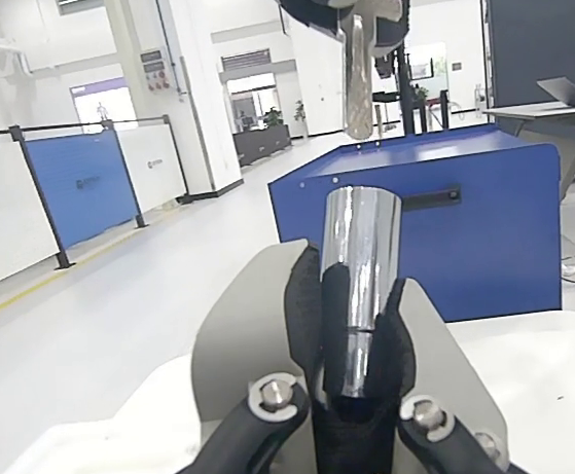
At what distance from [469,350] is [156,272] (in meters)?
3.228

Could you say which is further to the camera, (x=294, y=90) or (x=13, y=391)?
(x=294, y=90)

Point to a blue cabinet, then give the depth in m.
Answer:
(469, 205), 0.661 m

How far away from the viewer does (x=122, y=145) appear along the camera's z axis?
561.8cm

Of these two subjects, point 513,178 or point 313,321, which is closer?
point 313,321

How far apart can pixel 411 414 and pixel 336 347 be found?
0.033 metres

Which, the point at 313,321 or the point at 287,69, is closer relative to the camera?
the point at 313,321

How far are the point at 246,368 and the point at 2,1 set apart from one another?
8489 mm

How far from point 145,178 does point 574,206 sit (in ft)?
14.714

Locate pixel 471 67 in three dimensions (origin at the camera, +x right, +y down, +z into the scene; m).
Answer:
(2.436, -2.265, 6.510)

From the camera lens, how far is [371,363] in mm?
112

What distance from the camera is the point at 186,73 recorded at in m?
6.292

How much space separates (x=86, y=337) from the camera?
2627 mm

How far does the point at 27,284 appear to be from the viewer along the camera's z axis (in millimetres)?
4031

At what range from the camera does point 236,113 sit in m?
8.120

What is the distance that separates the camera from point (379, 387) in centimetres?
11.0

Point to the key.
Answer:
[355,85]

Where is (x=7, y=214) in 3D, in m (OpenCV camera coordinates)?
(-2.095, -0.162, 3.997)

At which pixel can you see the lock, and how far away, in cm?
(361, 253), 12.8 cm

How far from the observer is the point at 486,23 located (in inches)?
151.81
